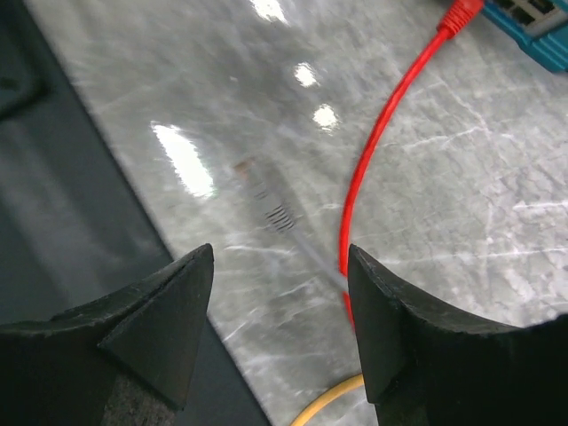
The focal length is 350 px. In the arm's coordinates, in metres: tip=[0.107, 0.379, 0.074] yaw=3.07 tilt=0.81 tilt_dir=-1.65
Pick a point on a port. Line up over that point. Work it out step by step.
Port: at (524, 15)
Spot straight below the gripper: (282, 235)
Gap right in the picture ≈ 0.131 m
Gap up in the picture ≈ 0.121 m
Picture right, in the arm's axes = (cos(yaw), sin(yaw)) = (cos(3.07), sin(3.07)) = (-0.997, 0.072)
Picture up, in the arm's axes = (-sin(yaw), cos(yaw)) = (-0.072, -0.997)
Move = gap right × picture right + gap up × picture up = 0.131 × (-0.997, 0.072) + 0.121 × (-0.072, -0.997) = (-0.139, -0.111) m
Goal = tip + move = (0.107, 0.379) + (-0.139, -0.111) = (-0.032, 0.268) m
Length of the move = √((-0.139)² + (-0.111)²) = 0.178 m
Already lined up (within 0.02 m)? 0.178 ≥ 0.02, so no
